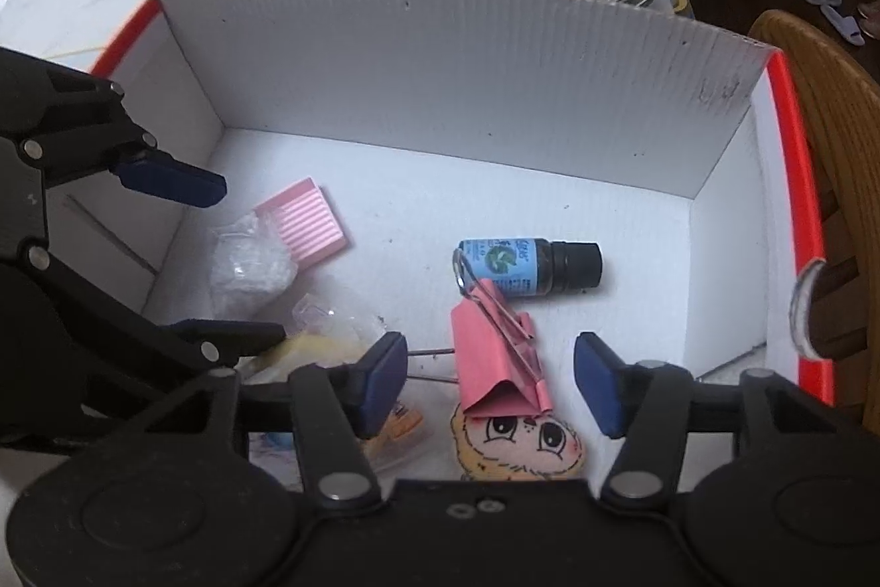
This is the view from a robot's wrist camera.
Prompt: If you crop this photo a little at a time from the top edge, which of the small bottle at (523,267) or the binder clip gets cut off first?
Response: the small bottle

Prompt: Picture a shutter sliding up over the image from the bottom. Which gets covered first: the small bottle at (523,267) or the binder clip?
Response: the binder clip

